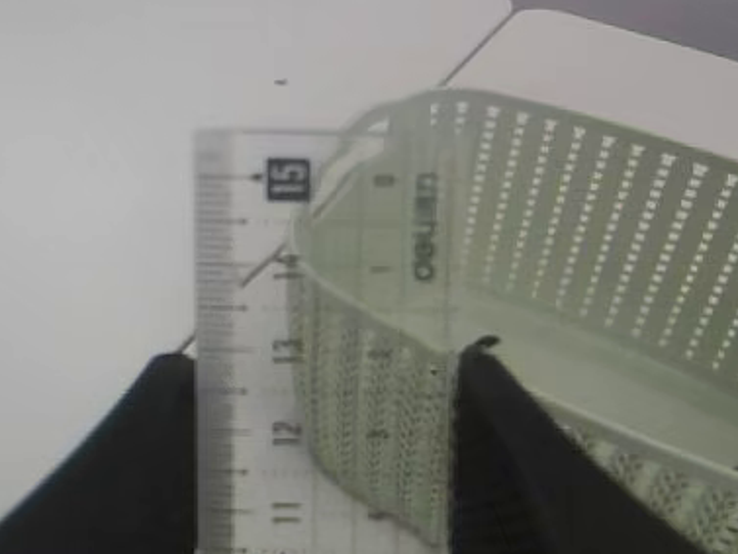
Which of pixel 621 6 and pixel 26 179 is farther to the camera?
pixel 621 6

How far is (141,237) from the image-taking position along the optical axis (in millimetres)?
415

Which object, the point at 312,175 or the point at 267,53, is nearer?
the point at 312,175

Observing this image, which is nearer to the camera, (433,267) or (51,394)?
(433,267)

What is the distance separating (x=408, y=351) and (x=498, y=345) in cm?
28.5

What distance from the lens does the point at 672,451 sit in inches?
9.69

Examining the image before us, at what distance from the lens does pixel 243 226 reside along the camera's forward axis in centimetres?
11.0

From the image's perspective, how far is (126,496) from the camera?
8.7 cm

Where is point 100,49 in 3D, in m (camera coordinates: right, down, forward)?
(-0.154, -0.130, 0.535)

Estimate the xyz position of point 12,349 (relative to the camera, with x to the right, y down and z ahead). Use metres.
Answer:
(-0.132, 0.027, 0.355)

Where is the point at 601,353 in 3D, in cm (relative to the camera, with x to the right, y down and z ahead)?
(9.4, 3.0, 40.3)

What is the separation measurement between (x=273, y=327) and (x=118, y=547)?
3.8cm

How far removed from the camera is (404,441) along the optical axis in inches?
4.73

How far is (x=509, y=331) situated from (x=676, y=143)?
0.100 meters

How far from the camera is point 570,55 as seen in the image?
615mm

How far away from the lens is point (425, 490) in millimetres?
123

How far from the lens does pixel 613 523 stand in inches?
3.37

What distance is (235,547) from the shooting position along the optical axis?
0.392ft

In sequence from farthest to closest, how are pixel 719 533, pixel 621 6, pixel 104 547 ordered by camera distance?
1. pixel 621 6
2. pixel 719 533
3. pixel 104 547

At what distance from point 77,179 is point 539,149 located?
21.1cm

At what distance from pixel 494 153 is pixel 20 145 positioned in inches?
8.97

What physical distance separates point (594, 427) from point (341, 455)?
0.480ft

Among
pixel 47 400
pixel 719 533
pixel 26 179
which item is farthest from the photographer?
pixel 26 179
